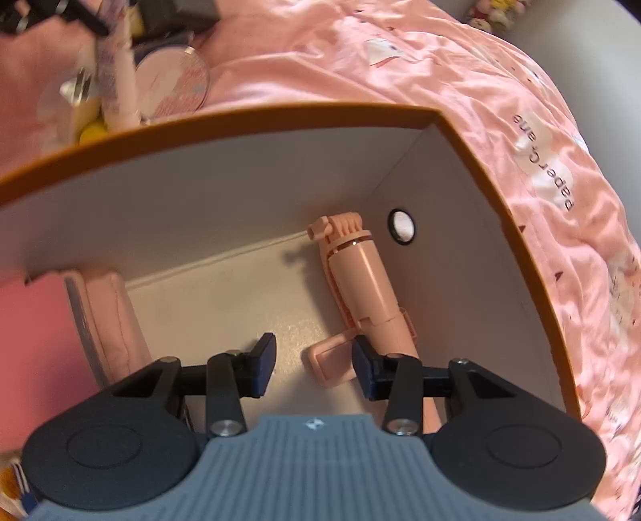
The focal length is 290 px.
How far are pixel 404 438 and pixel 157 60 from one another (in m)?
0.277

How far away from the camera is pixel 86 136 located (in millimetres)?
165

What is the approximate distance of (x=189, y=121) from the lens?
78 millimetres

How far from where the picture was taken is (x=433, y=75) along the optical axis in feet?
1.011

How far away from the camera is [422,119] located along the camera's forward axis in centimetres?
12.5

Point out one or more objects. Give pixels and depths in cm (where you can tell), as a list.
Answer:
- pink pouch [108,313]: 11.6 cm
- pink card [27,340]
- pink folding stick [360,289]: 15.3 cm
- orange box [240,116]: 8.6 cm

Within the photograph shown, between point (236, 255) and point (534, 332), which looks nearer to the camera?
point (534, 332)

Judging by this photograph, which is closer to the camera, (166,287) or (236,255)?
(166,287)

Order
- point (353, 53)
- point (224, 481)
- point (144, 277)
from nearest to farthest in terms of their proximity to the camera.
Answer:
point (224, 481) < point (144, 277) < point (353, 53)

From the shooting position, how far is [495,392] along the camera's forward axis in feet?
0.223

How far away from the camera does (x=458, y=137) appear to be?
120 mm

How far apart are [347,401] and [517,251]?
132 mm

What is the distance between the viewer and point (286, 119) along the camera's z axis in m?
0.096

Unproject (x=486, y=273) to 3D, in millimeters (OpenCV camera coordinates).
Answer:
(85, 2, 131)

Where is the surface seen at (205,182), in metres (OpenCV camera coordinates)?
(-0.043, -0.035, 0.110)

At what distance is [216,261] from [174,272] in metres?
0.028

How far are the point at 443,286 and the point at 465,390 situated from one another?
0.101m

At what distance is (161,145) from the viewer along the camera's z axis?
3.18 inches
